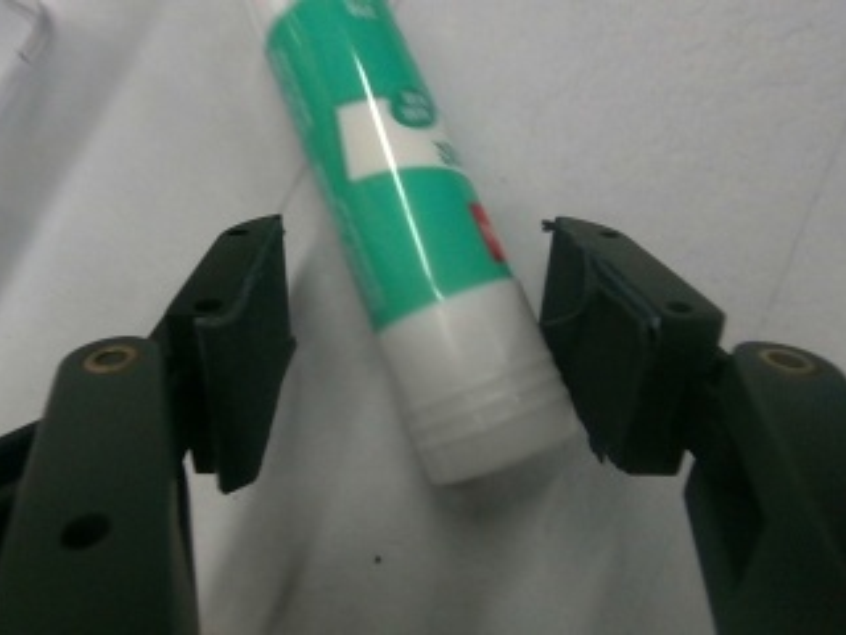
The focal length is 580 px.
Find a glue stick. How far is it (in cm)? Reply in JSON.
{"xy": [487, 408], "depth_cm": 8.3}
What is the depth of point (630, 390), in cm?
7.1
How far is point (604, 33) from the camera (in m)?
0.12
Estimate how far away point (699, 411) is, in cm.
7.0
